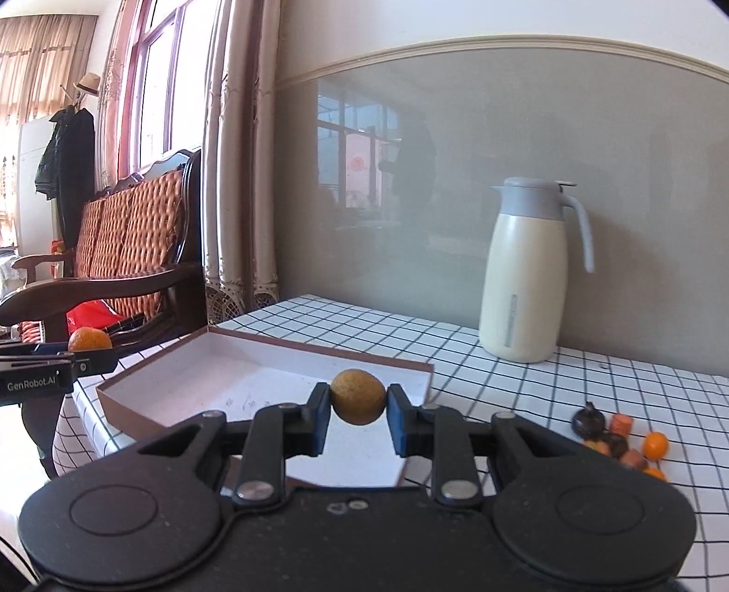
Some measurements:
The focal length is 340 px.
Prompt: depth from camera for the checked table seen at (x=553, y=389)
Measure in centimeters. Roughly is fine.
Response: Looks like 41 cm.

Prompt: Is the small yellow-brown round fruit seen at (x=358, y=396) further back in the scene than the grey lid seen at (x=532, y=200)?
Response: no

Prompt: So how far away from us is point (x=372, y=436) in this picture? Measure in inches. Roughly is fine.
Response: 13 in.

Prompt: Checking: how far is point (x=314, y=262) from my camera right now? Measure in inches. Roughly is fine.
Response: 33 in, roughly.

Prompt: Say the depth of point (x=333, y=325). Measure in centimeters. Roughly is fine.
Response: I'd say 65 cm.

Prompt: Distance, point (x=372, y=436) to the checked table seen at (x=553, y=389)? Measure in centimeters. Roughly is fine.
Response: It's about 26 cm.

